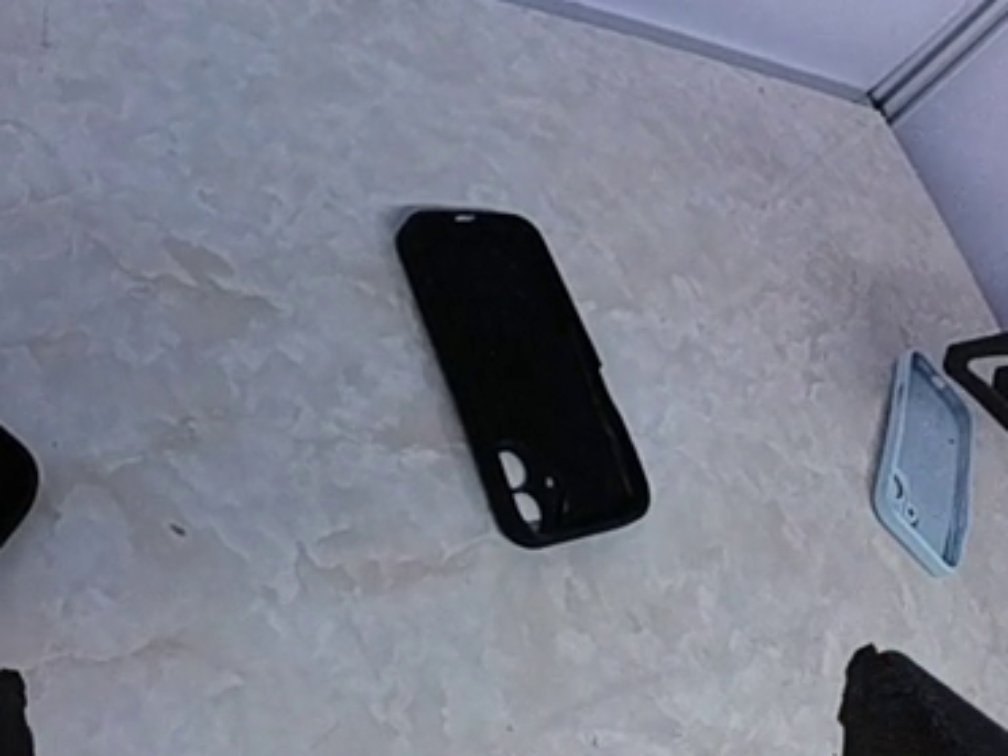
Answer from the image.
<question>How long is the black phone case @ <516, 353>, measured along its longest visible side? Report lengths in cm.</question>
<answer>15.1 centimeters.</answer>
